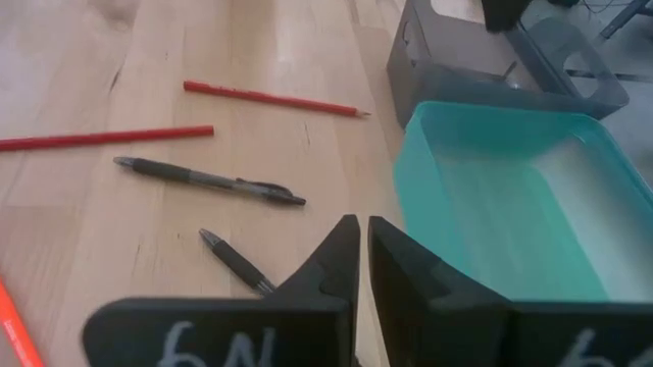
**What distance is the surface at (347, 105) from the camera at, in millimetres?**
The depth is 333 mm.

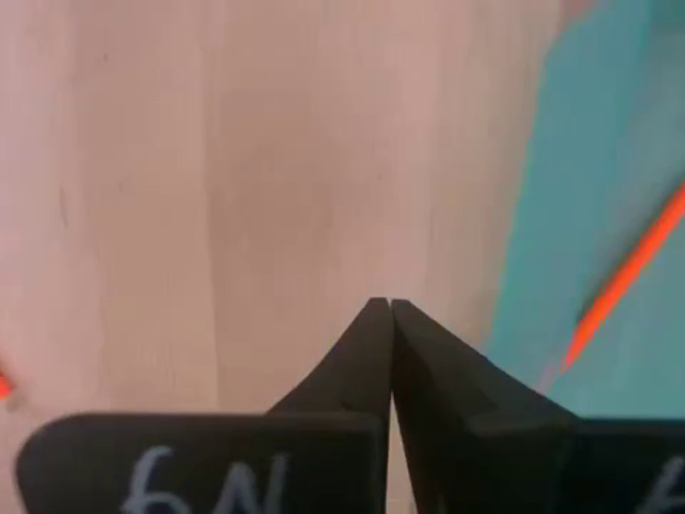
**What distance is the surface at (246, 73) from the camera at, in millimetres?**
The depth is 181 mm.

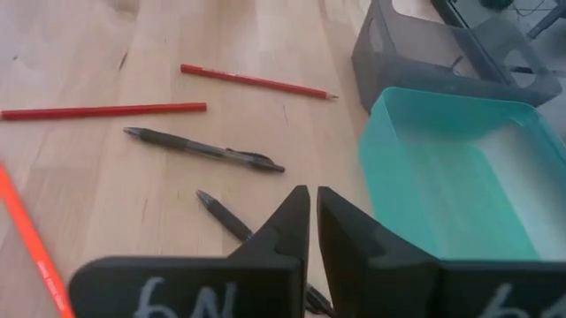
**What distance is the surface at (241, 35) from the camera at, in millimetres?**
The depth is 356 mm.

